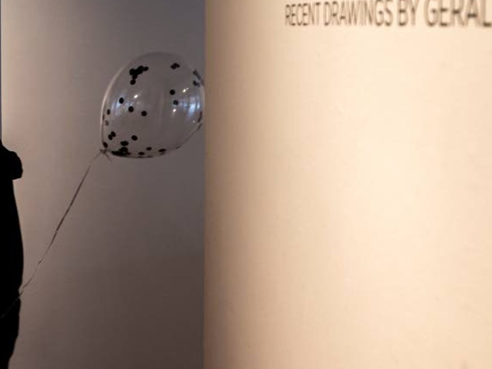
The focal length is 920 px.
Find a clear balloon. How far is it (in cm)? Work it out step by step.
Position in the image: (152, 106)
Endpoints: (109, 151), (190, 66)
Apparent span = sqrt((190 - 109)^2 + (151 - 66)^2) = 117 px
Real span ≈ 29.6 cm
Depth = focal length * real span / apparent span = 920 * 29.6 / 117 = 232.8 cm
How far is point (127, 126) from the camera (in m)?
2.32
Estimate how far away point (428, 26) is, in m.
1.07
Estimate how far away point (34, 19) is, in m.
2.92
